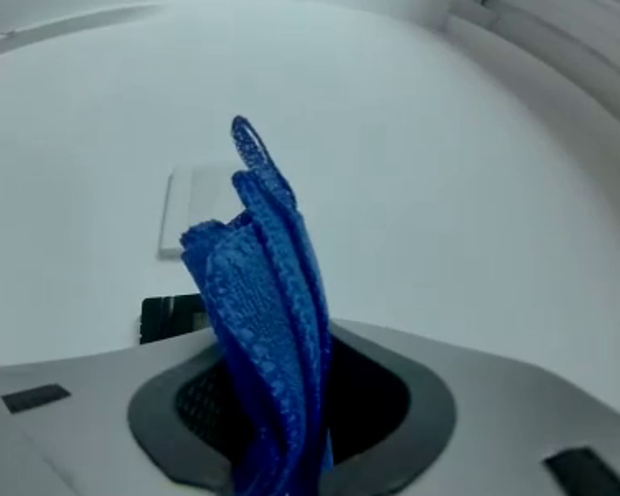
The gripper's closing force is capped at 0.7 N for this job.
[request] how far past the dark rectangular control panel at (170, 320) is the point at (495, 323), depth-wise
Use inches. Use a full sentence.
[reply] The range offset of the point at (495, 323) beyond the dark rectangular control panel at (170, 320) is 1.6 in.
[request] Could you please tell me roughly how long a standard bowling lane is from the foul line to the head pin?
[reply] It is 60 feet, or about 18.3 metres, from the foul line to the head pin.
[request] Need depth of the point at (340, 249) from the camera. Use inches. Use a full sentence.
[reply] Looking through the camera, the point at (340, 249) is about 7.7 in away.
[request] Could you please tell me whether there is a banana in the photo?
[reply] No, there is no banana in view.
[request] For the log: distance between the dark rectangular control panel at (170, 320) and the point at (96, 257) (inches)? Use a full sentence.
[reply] distance from the dark rectangular control panel at (170, 320) to the point at (96, 257) is roughly 3.3 in
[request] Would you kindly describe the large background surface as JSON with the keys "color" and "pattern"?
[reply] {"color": "white", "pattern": "plain"}
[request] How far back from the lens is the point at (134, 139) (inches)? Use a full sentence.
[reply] The camera is separated from the point at (134, 139) by 8.7 in.
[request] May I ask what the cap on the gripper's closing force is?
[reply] 0.7 N
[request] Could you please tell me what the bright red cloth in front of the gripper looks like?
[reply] The cloth is actually blue rather than red, and it hangs in folds with a textured weave.
